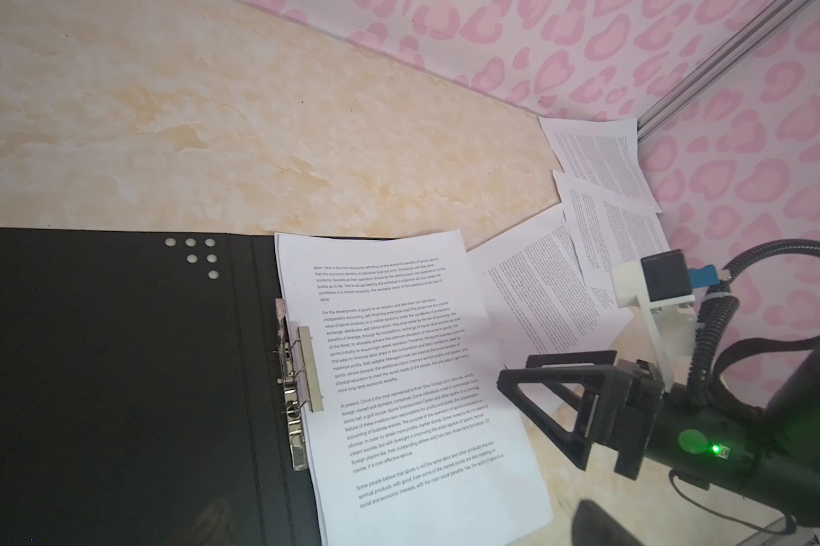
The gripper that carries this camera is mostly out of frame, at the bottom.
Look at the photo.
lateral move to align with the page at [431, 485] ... right by 3.2 cm
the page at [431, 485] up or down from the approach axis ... down
